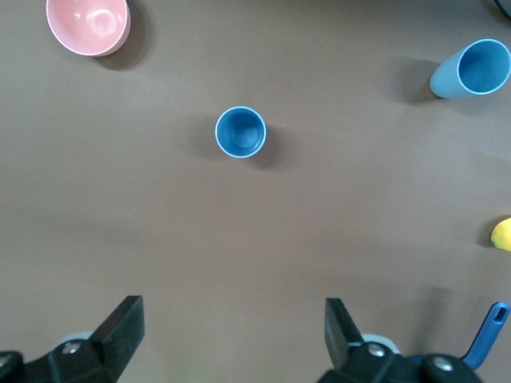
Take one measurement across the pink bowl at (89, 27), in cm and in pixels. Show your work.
Actual size ≈ 13.1 cm
Opposite edges: (50, 28), (129, 28)
Size in the image = 129 - 50 = 79 px
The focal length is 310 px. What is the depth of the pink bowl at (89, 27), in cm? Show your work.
Depth = focal length * actual size / size in the image = 310 * 13.1 / 79 = 51.4 cm
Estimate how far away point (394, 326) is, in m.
0.629
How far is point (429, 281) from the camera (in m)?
0.611
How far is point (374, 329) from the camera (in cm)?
63.1
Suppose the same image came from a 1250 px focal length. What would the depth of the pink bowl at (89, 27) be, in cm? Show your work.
Depth = focal length * actual size / size in the image = 1250 * 13.1 / 79 = 207.3 cm
